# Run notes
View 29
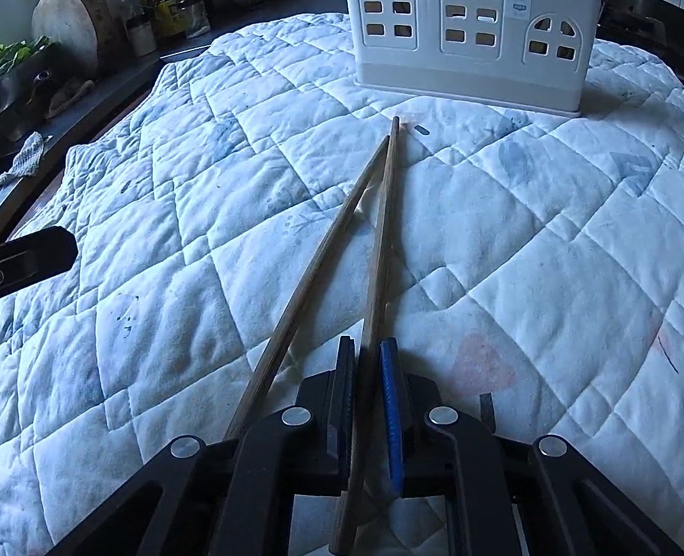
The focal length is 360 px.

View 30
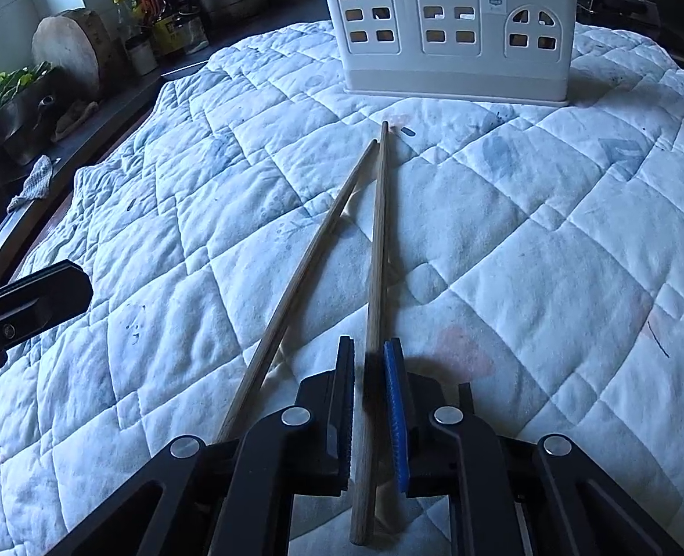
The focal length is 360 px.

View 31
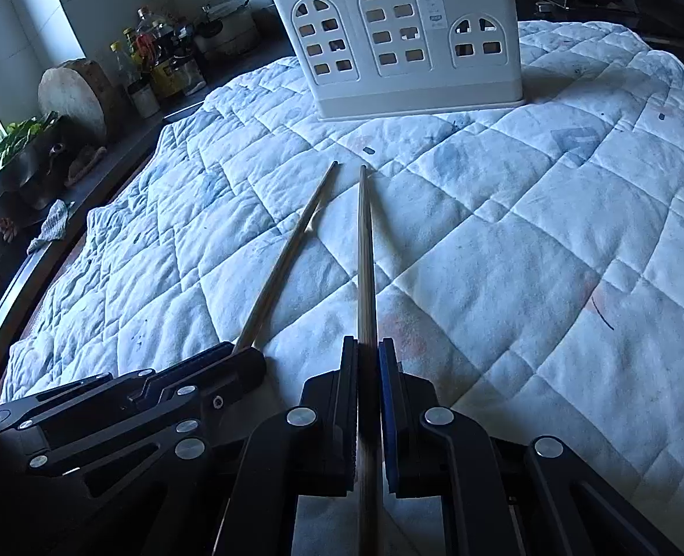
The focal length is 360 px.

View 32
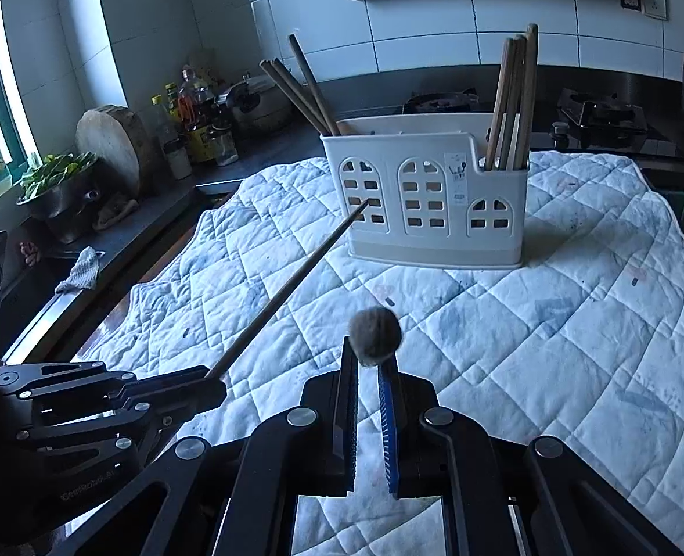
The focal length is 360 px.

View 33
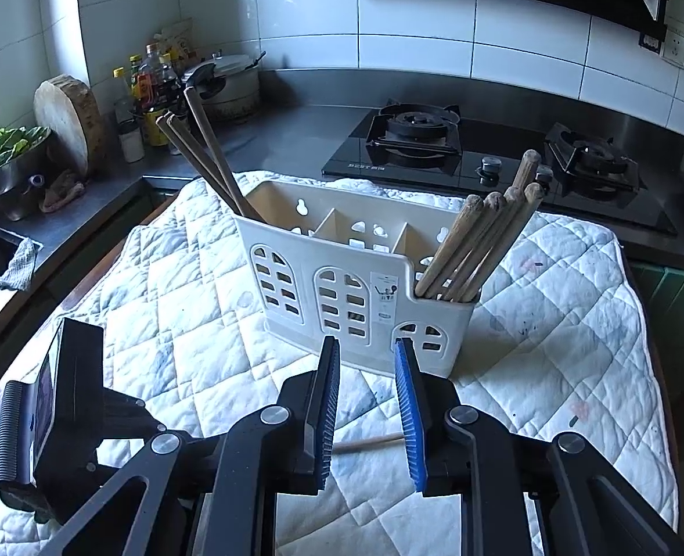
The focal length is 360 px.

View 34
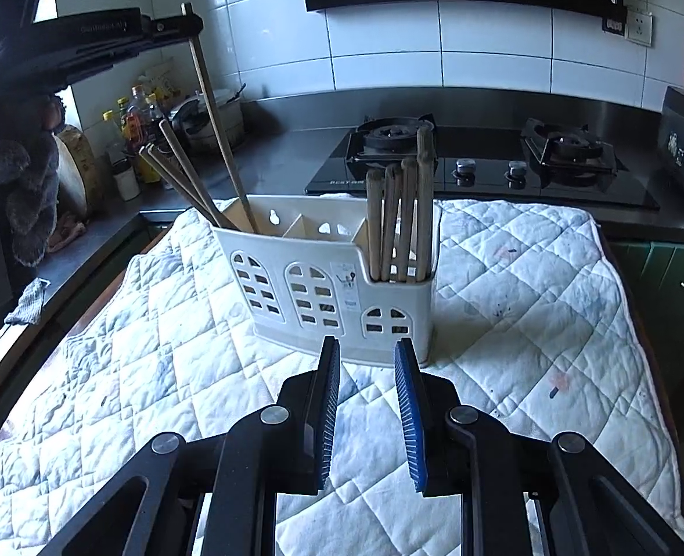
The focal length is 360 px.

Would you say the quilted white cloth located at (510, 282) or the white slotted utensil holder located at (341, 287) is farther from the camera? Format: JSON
{"estimate": "quilted white cloth"}

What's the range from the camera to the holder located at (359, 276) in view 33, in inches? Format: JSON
{"estimate_in": 9.7}

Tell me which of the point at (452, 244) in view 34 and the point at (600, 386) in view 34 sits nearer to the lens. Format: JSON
{"estimate": "point at (600, 386) in view 34"}

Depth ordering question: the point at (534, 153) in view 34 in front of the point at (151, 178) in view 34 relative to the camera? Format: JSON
{"estimate": true}

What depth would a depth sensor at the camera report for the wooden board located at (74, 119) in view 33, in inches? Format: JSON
{"estimate_in": 23.8}

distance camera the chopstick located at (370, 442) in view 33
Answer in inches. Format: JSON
{"estimate_in": 10.7}

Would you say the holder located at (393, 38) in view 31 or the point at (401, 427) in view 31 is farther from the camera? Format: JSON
{"estimate": "holder located at (393, 38) in view 31"}

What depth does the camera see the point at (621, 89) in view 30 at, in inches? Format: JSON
{"estimate_in": 8.9}

